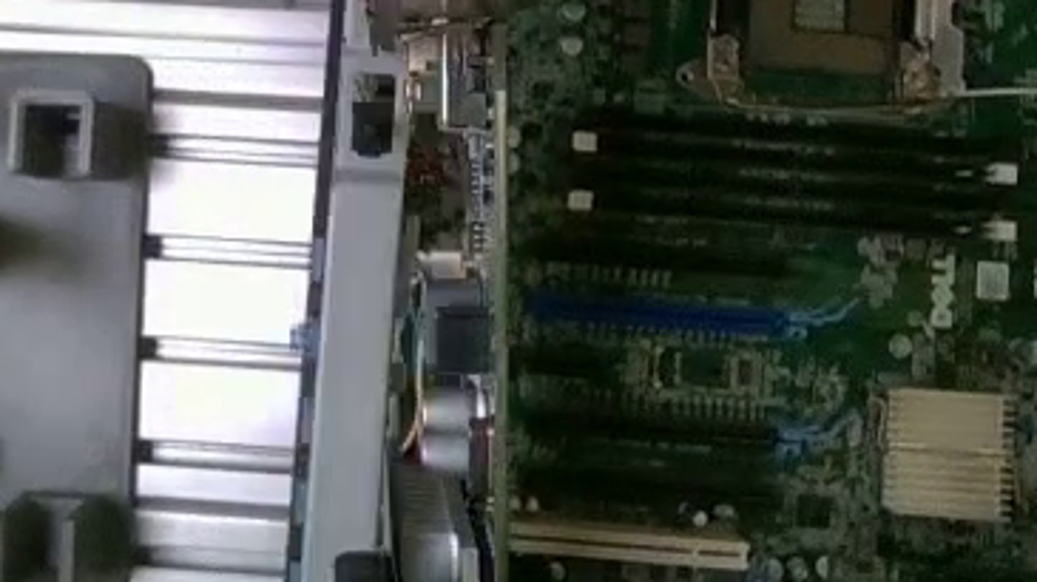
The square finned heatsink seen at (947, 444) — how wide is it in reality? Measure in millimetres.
46 mm
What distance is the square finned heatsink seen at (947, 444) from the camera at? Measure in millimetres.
391 mm
